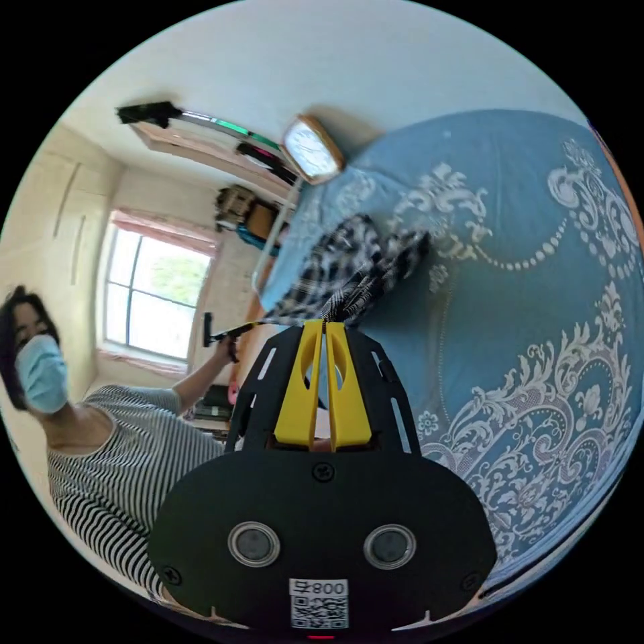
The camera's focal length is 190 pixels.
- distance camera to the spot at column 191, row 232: 2.6 m.
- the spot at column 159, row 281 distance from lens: 2.9 m.
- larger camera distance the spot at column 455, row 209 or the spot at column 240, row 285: The spot at column 240, row 285.
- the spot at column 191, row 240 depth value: 2.7 m.
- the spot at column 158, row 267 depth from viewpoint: 2.8 m.
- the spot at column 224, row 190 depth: 2.2 m.
